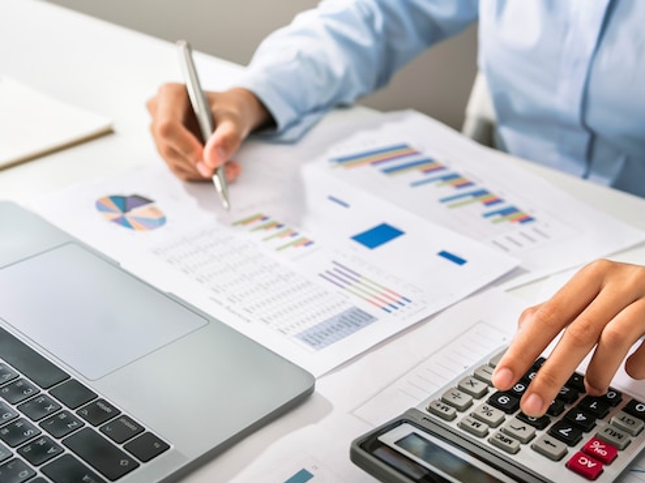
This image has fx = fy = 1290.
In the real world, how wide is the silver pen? around 9 mm
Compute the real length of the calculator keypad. around 110 mm
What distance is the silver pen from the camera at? around 880 mm
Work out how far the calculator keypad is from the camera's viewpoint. around 643 mm
